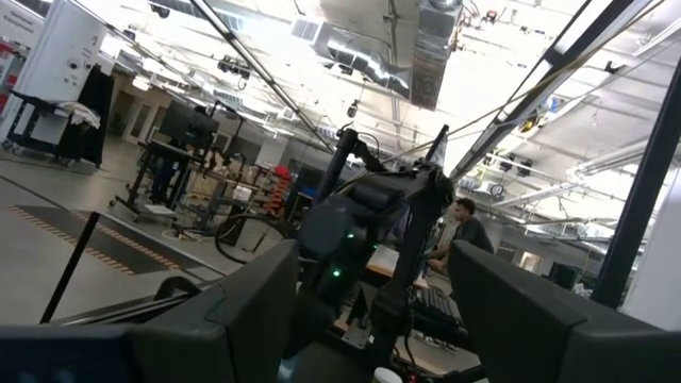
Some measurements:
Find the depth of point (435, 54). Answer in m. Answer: 2.94
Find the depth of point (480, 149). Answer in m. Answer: 4.14
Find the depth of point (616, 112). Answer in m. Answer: 3.06
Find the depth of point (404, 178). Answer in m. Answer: 0.50
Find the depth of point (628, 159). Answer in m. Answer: 3.25
